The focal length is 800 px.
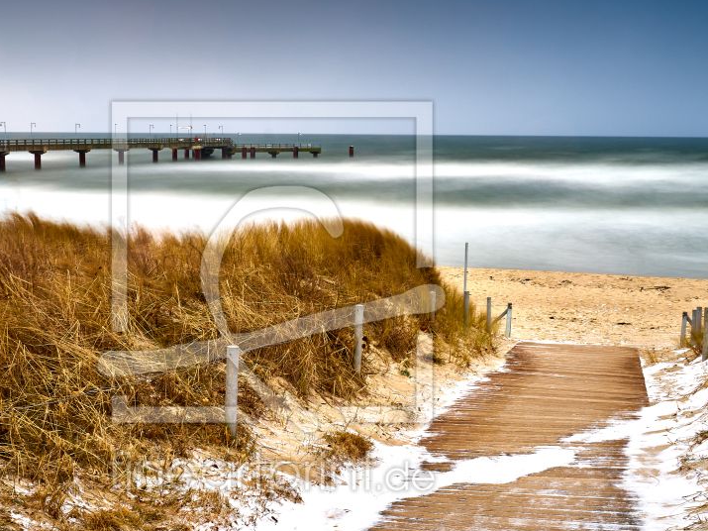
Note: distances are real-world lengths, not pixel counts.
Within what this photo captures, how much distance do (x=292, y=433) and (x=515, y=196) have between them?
60493 millimetres

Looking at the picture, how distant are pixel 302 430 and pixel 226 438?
1.16 m

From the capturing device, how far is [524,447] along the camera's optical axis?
8021 mm

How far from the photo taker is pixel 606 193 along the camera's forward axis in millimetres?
72373

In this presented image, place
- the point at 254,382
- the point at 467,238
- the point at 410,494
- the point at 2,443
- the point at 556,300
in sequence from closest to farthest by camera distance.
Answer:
the point at 2,443 < the point at 410,494 < the point at 254,382 < the point at 556,300 < the point at 467,238

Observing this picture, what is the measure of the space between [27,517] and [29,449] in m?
0.80

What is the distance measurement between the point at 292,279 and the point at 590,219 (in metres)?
47.4

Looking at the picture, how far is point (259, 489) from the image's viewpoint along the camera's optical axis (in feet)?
20.4

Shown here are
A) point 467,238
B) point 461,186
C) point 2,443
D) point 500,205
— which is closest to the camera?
point 2,443

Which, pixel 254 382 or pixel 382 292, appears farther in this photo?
pixel 382 292

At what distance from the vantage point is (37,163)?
58.2 meters

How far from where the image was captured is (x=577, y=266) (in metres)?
37.8

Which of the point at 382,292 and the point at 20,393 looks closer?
the point at 20,393

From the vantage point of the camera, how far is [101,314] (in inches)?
310

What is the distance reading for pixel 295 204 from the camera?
751 inches

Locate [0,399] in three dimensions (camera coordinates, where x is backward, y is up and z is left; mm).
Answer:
(-5944, -1045, 2755)

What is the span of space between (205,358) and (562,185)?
73.1 meters

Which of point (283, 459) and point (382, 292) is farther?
point (382, 292)

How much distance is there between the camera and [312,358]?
9.13 metres

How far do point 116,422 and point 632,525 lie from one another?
159 inches

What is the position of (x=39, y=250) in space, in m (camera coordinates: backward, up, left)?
(-10.50, 0.21, 4.28)

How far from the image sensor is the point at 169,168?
2144 inches

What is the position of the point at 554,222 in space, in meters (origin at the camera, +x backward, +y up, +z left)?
(-53.10, 2.71, -12.73)
